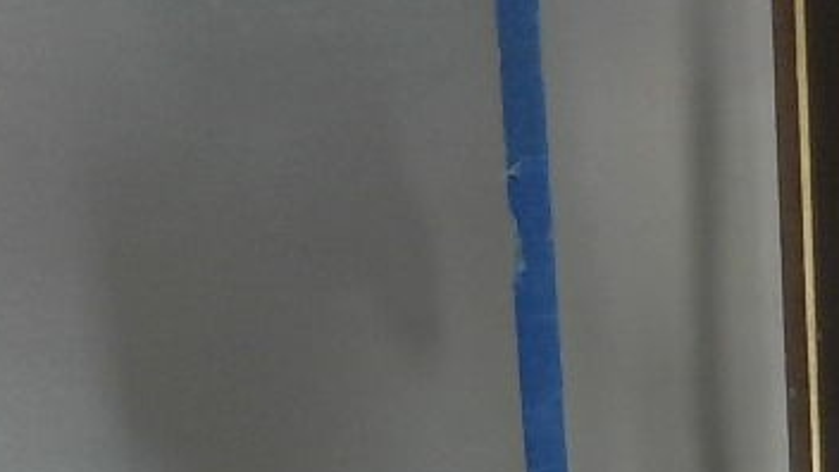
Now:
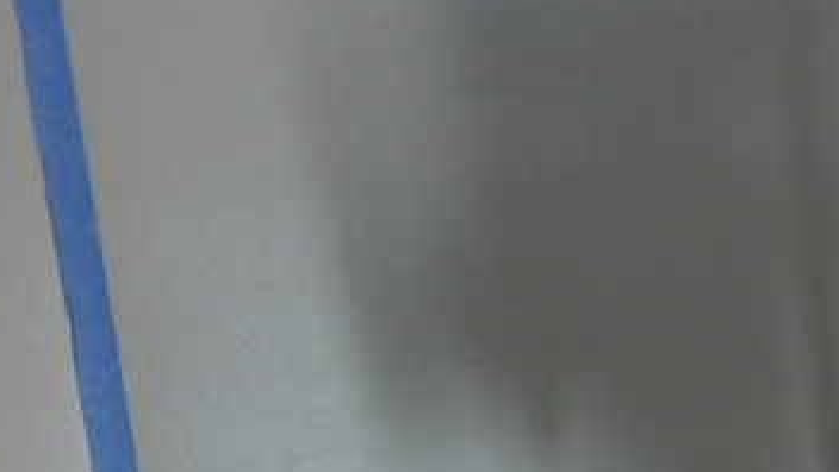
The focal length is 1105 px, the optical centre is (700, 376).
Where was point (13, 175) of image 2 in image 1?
out of view
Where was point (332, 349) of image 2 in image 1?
out of view
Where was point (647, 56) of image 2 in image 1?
out of view
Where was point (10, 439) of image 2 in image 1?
out of view
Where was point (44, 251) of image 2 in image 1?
out of view
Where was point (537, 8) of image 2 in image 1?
out of view
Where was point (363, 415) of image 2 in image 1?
out of view
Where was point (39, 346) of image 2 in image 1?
out of view
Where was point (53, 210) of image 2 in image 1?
out of view
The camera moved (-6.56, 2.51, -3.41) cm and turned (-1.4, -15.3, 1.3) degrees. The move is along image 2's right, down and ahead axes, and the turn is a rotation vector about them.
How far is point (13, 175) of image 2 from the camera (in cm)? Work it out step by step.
In image 1: out of view, so can't triangulate
Depth ≈ 25.1 cm
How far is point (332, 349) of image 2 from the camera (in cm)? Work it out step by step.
In image 1: out of view, so can't triangulate
Depth ≈ 26.6 cm
